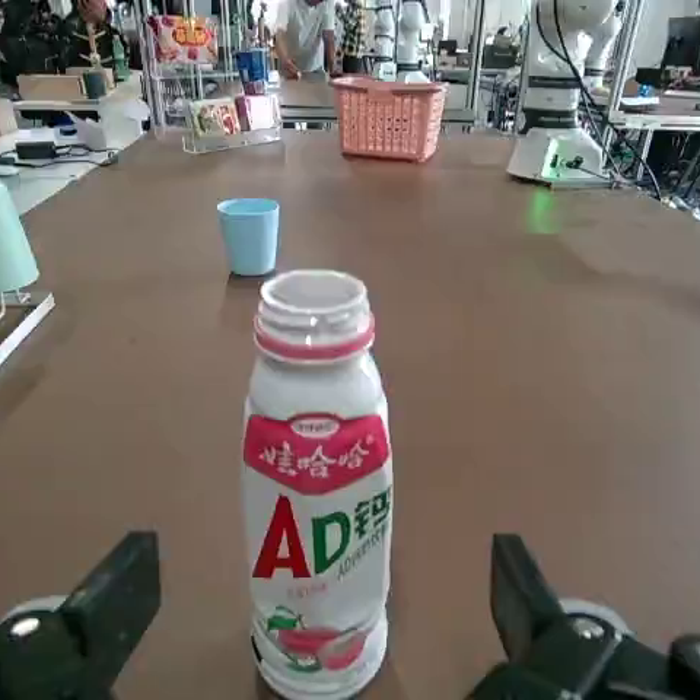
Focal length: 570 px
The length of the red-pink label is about 5.2 cm.
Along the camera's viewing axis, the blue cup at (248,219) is 67.6 cm out.
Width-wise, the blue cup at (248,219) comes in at 6.6 cm.
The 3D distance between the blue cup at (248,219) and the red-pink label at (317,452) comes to 53.8 cm.
